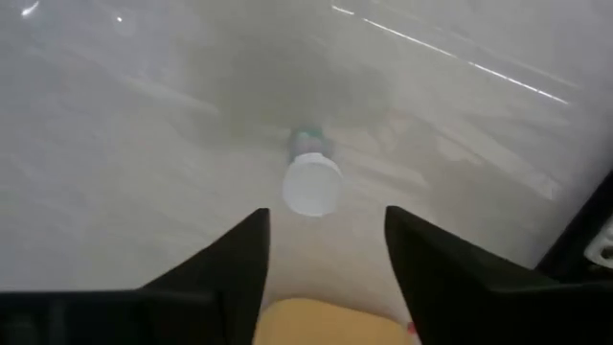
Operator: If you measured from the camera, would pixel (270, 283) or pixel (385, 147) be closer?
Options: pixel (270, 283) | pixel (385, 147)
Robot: pixel (385, 147)
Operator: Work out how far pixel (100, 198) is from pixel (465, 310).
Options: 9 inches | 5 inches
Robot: 9 inches
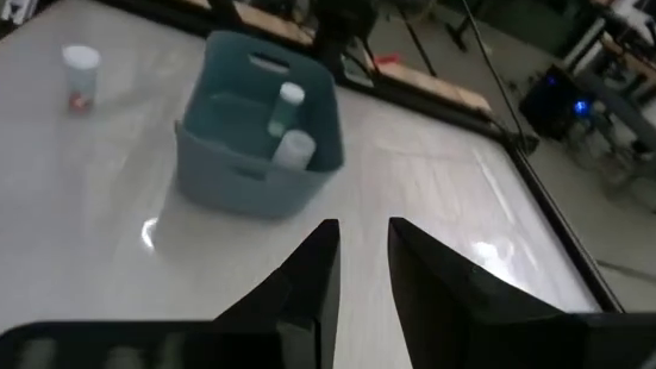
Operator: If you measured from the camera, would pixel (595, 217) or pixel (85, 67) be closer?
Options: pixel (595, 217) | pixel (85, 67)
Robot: pixel (85, 67)
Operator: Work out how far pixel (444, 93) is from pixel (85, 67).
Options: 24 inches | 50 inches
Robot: 24 inches
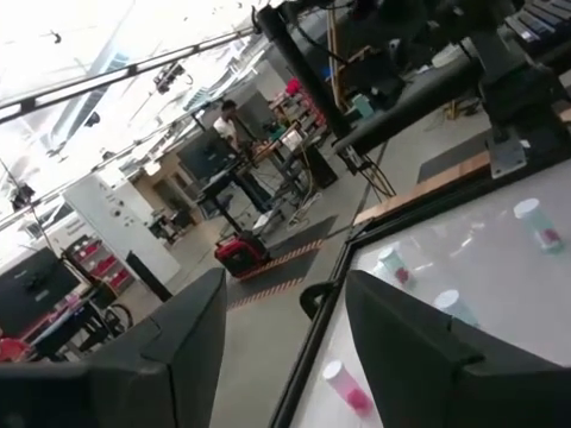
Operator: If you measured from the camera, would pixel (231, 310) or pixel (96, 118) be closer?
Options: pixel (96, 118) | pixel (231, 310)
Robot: pixel (231, 310)
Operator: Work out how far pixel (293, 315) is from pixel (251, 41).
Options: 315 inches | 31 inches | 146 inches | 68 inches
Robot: 146 inches
